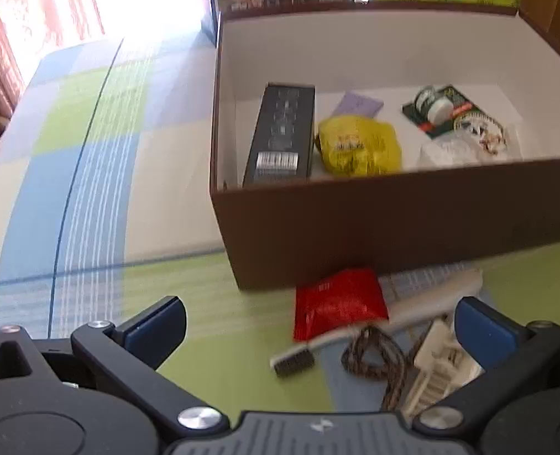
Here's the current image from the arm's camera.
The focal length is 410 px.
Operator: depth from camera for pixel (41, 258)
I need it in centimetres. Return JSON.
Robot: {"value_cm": 34.9}
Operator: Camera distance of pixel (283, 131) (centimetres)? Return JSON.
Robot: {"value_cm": 30.7}
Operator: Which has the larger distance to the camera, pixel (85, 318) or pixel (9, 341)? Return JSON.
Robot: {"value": "pixel (85, 318)"}
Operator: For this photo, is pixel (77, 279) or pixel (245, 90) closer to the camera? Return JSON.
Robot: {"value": "pixel (77, 279)"}
